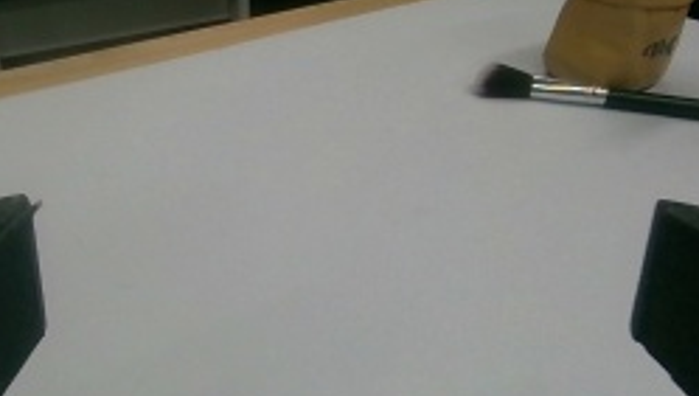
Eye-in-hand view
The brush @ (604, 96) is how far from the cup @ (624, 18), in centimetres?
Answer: 4.9 centimetres.
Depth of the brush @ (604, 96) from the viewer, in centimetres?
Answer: 40.6 centimetres.
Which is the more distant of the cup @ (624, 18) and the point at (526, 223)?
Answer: The cup @ (624, 18).
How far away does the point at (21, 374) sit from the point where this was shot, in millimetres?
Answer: 201 millimetres.
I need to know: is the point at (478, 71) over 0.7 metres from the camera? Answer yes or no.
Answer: No.
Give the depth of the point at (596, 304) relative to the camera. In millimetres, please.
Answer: 259 millimetres.
